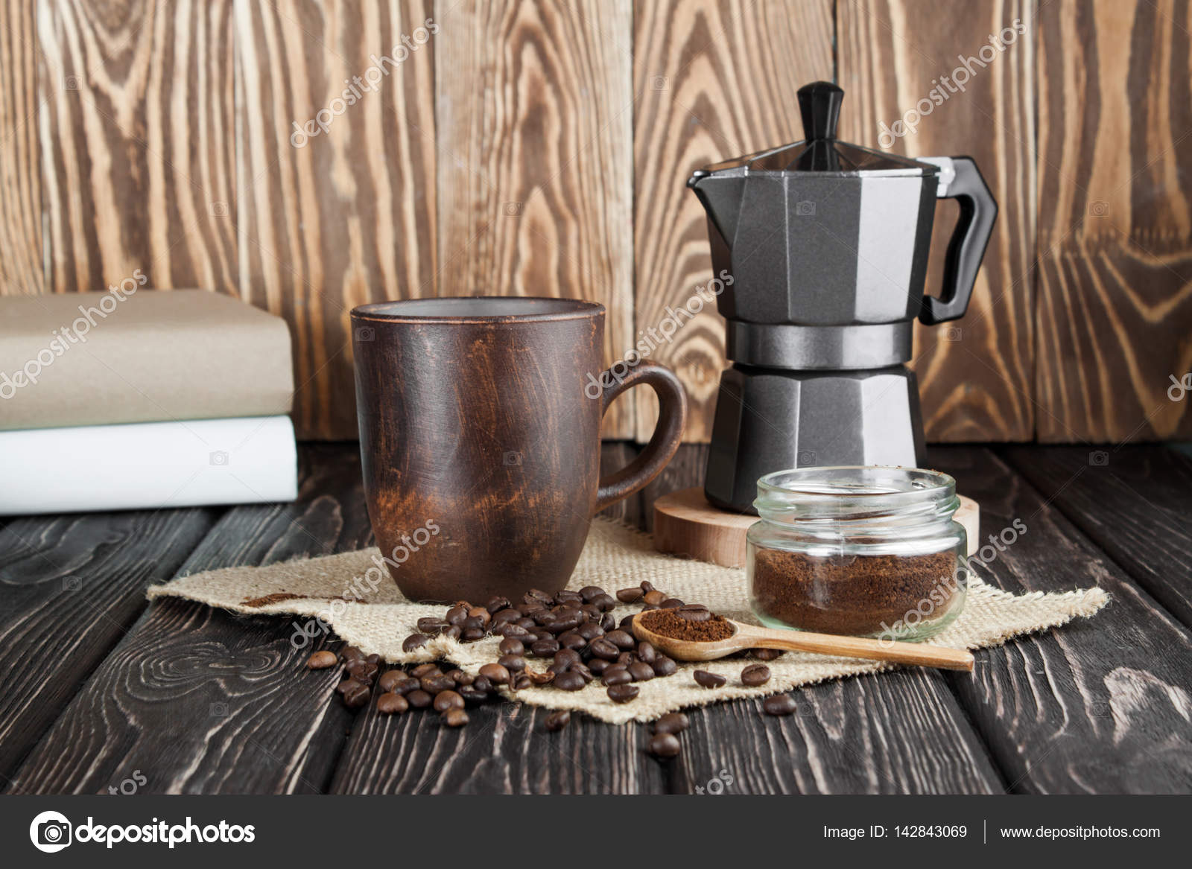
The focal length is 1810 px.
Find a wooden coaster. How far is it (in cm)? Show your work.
Position in the image: (728, 529)
Edge pixels: (655, 529), (979, 525)
Span in the image = sqrt((979 - 655)^2 + (529 - 525)^2) = 324 px
Physical span: about 12.9 cm
Distance = focal length * physical span / span in the image = 1810 * 12.9 / 324 = 72.1 cm
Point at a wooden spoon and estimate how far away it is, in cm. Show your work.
Position in the image: (804, 645)
Edge pixels: (635, 636), (971, 657)
Span in the image = sqrt((971 - 635)^2 + (657 - 636)^2) = 337 px
Physical span: about 10.8 cm
Distance = focal length * physical span / span in the image = 1810 * 10.8 / 337 = 58.0 cm
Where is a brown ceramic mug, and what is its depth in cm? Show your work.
Position in the image: (492, 440)
Edge pixels: (457, 600), (524, 297)
Span in the image = sqrt((524 - 457)^2 + (600 - 297)^2) = 310 px
Physical span: about 10.7 cm
Distance = focal length * physical span / span in the image = 1810 * 10.7 / 310 = 62.5 cm
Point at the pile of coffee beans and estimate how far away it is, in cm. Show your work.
Position in the image: (521, 654)
Edge pixels: (310, 668), (778, 654)
Span in the image = sqrt((778 - 310)^2 + (668 - 654)^2) = 468 px
Physical span: about 15.0 cm
Distance = focal length * physical span / span in the image = 1810 * 15.0 / 468 = 58.0 cm
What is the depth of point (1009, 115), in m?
0.932
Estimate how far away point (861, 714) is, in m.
0.550
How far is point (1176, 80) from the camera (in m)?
0.922
